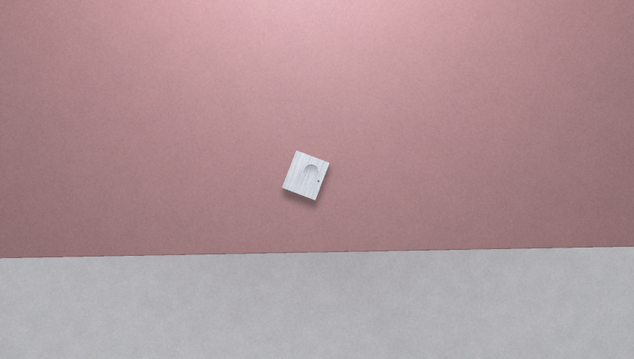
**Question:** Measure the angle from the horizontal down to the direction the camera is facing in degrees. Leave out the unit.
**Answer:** 84

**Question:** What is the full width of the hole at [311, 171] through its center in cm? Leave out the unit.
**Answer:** 3

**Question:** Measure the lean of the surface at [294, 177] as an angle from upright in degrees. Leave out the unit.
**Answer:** 90

